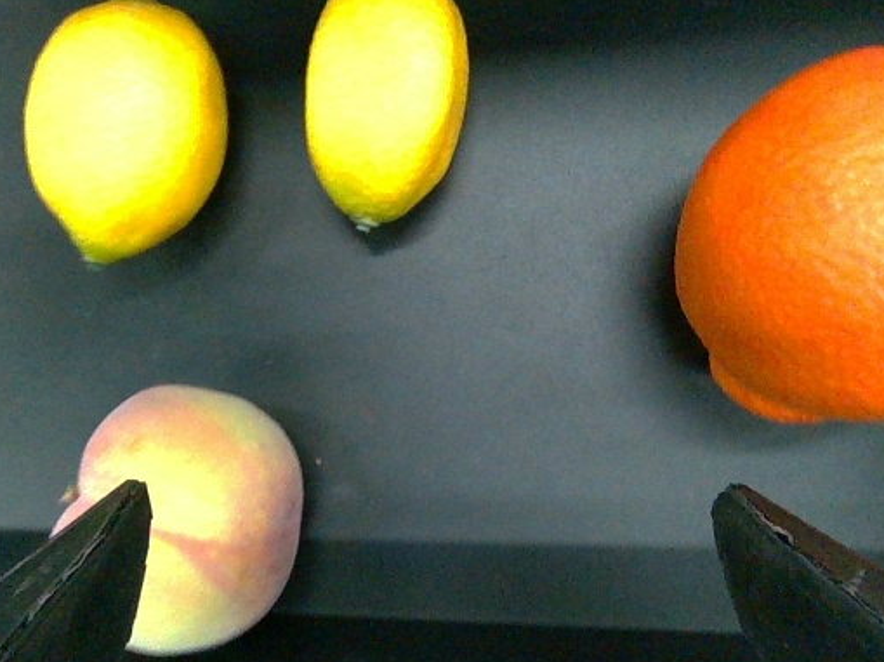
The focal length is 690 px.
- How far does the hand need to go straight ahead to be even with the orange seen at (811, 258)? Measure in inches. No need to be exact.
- 3 in
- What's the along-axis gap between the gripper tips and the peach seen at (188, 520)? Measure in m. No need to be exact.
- 0.07 m
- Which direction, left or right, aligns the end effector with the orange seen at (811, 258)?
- Right
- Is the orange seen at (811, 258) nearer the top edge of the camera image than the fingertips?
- Yes
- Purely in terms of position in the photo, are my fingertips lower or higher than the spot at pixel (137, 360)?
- Lower
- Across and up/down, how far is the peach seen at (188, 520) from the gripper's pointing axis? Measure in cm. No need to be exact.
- 6 cm to the left and 6 cm down
